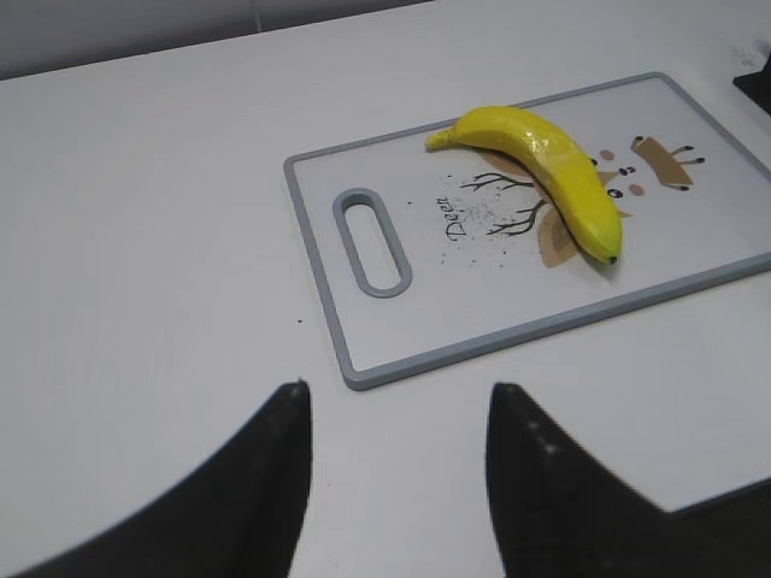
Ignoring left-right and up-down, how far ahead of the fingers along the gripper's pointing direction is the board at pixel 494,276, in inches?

11.3

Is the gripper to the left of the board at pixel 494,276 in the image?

yes

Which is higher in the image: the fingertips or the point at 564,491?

the fingertips

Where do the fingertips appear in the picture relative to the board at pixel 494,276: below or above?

below

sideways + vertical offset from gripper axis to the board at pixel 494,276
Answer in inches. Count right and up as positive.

(2.8, -3.0)

